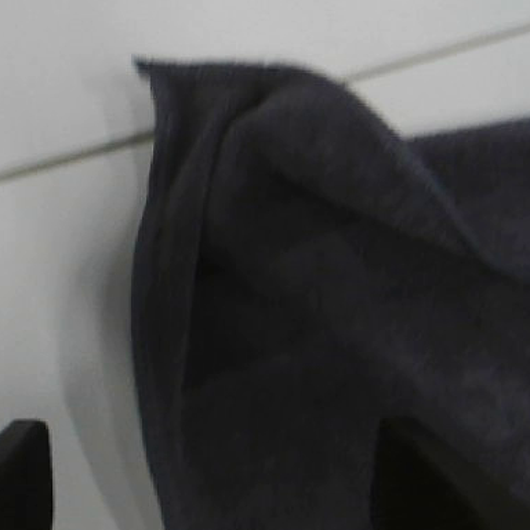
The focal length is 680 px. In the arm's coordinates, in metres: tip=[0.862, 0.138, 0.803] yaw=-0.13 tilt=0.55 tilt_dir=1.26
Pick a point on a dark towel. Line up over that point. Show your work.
Dark towel: pixel (341, 276)
Where the gripper would land: (175, 445)
Error right in the picture: about 0.051 m
Error up in the picture: about 0.052 m
Picture right, in the arm's axes = (cos(yaw), sin(yaw)) = (cos(-0.13), sin(-0.13)) = (0.992, -0.130)
Picture up, in the arm's axes = (-sin(yaw), cos(yaw)) = (0.130, 0.992)
Move = error right * picture right + error up * picture up = 0.051 * (0.992, -0.130) + 0.052 * (0.130, 0.992) = (0.057, 0.045) m
Target = tip + move = (0.862, 0.138) + (0.057, 0.045) = (0.919, 0.183) m
Length of the move = sqrt(0.057^2 + 0.045^2) = 0.073 m
Lined up before moving (within 0.02 m)? 0.073 >= 0.02, so no
